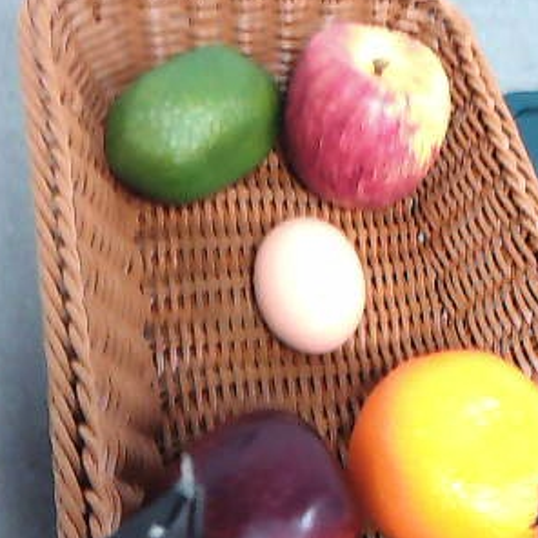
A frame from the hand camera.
width across the green fruit at (193, 122) (cm): 5.3
width across the red-yellow apple at (366, 111) (cm): 6.9
width across the egg at (309, 286) (cm): 4.5
closer one (the red-yellow apple at (366, 111), the dark red fruit at (271, 513)): dark red fruit
the egg at (309, 286) z distance from camera (cm): 31.6
the basket at (82, 237) depth (cm): 28.9
